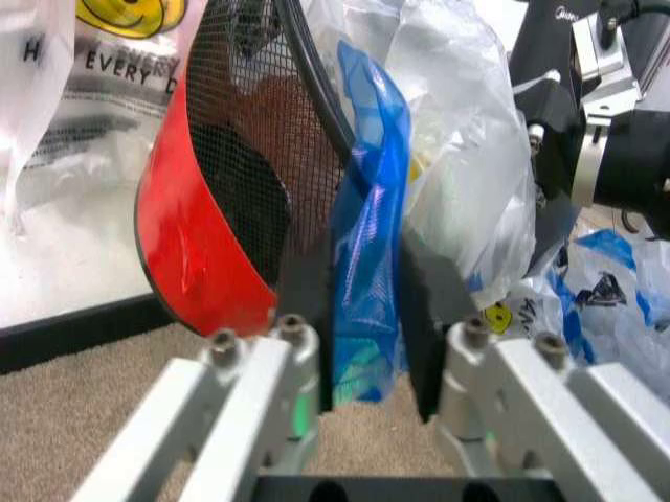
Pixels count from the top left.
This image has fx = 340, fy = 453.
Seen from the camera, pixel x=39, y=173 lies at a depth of 13.4 inches.
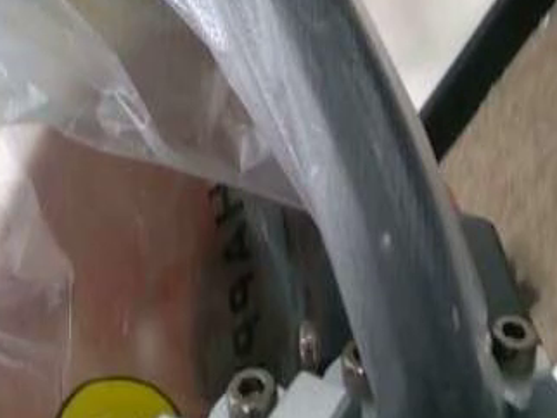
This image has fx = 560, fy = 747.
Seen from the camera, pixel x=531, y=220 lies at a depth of 18.1 inches.
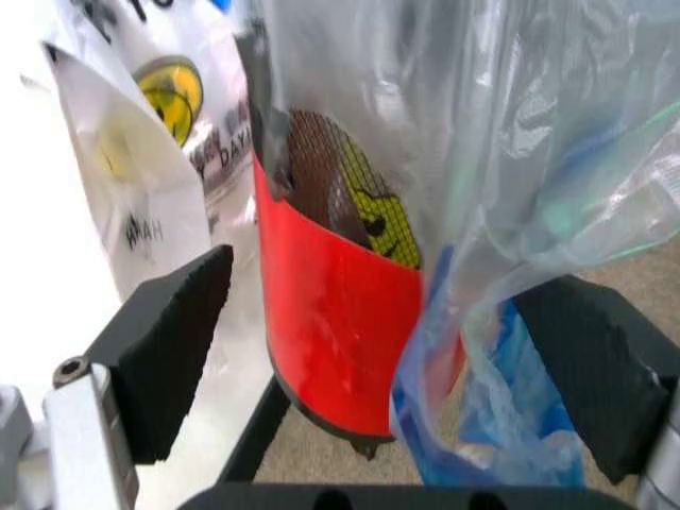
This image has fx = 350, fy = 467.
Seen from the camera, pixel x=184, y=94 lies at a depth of 14.6 inches.
